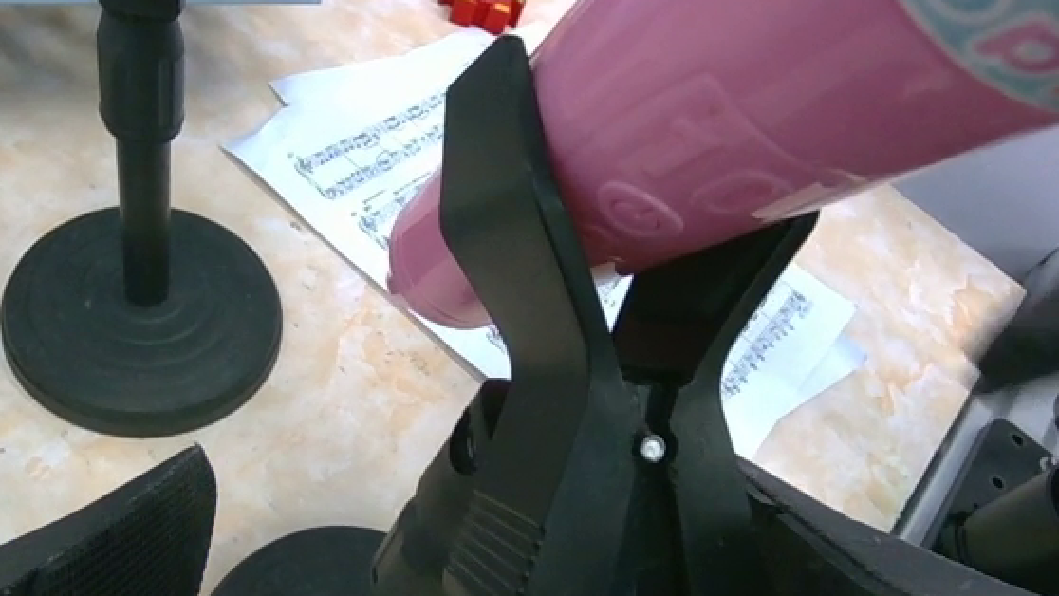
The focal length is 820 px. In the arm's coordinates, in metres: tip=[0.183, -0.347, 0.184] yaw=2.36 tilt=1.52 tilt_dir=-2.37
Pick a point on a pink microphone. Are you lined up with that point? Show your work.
Pink microphone: pixel (799, 48)
Where the gripper would land, going straight down: (453, 469)
Offset right in the picture ≈ 0.003 m
Offset up in the picture ≈ -0.014 m, after correcting for the viewing angle (in raw pixels, the point is above the landing spot)
Picture right, in the arm's axes = (cos(yaw), sin(yaw)) = (cos(2.36), sin(2.36)) = (-0.710, 0.704)
Picture up, in the arm's axes = (-sin(yaw), cos(yaw)) = (-0.704, -0.710)
Move = offset right * picture right + offset up * picture up = 0.003 * (-0.710, 0.704) + (-0.014) * (-0.704, -0.710) = (0.008, 0.012) m
Goal = tip + move = (0.183, -0.347) + (0.008, 0.012) = (0.191, -0.335) m
Length of the move = sqrt(0.008^2 + 0.012^2) = 0.014 m
Lined up (within 0.02 m)? 0.014 < 0.02, so yes
